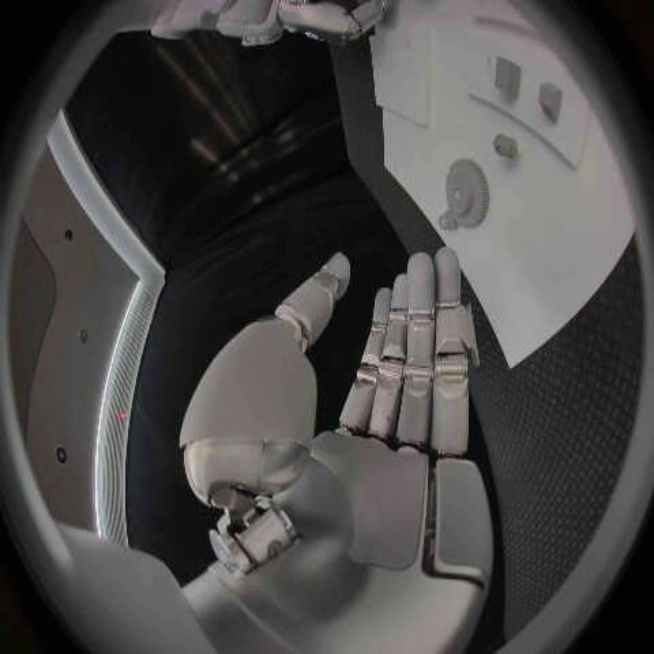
<question>Is the surface at (215,194) nearer than 1700 mm to the camera or not?</question>
<answer>yes</answer>
<question>Find the depth of the surface at (254,191). Use millimeters.</question>
<answer>Around 1124 mm.</answer>
<question>Calculate the distance from the surface at (254,191) to the surface at (215,194). Use millimeters.</question>
<answer>About 282 mm, straight-line.</answer>
